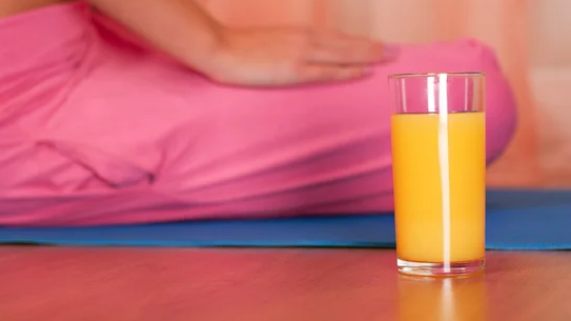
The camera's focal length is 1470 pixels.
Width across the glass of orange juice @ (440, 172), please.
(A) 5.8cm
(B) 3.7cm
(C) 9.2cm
(A) 5.8cm

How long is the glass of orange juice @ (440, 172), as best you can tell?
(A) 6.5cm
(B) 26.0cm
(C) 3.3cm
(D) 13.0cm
(D) 13.0cm

